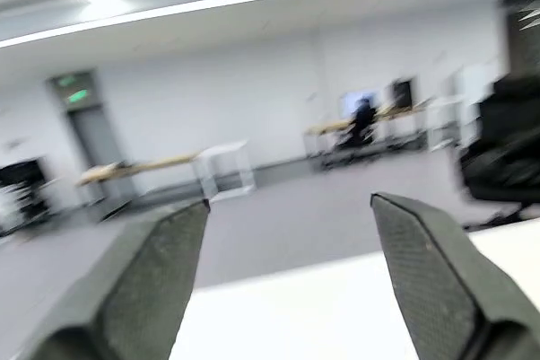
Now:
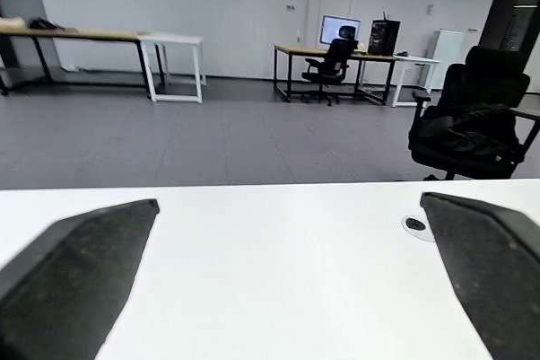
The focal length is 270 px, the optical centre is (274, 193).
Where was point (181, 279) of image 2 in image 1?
out of view
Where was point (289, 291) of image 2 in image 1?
out of view
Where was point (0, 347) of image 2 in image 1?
on the gripper
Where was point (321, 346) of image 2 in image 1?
out of view
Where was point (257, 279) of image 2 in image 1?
out of view
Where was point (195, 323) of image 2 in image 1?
out of view
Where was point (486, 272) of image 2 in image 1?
on the gripper
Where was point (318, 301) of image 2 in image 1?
out of view
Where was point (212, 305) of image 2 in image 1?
out of view
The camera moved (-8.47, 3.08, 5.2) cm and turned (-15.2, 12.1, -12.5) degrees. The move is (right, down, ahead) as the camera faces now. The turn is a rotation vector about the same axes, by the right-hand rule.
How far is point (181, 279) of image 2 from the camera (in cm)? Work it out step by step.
In image 1: out of view, so can't triangulate
Estimated depth ≈ 30.1 cm
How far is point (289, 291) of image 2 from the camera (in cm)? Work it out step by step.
In image 1: out of view, so can't triangulate
Estimated depth ≈ 30.3 cm
